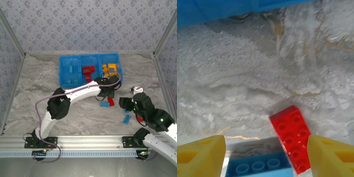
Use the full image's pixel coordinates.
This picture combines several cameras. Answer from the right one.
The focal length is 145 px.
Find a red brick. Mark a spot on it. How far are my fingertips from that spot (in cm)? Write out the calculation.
Where the fingertips would meet: pixel (266, 143), depth: about 9.3 cm
Red brick: pixel (292, 138), depth: about 14.4 cm
Forward = object depth - fingertip depth = 14.4 - 9.3 = 5.1 cm
Right of the fingertips: about 2.6 cm
Down from the fingertips: about 1.4 cm
Straight-line distance = sqrt(forward^2 + right^2 + down^2) = sqrt(5.1^2 + 2.6^2 + 1.4^2) = 5.9 cm
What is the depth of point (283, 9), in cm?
15.3
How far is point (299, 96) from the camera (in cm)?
16.2
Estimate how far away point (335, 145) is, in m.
0.07
